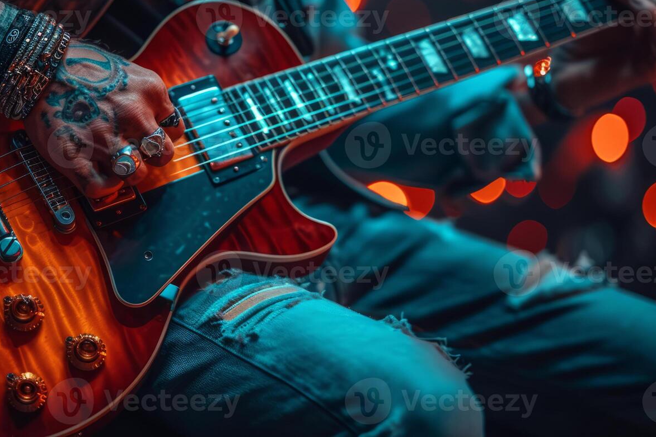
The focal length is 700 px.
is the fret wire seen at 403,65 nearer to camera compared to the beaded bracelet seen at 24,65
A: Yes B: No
B
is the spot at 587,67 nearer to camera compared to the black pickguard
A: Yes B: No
B
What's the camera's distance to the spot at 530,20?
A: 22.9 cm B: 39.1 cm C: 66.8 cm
C
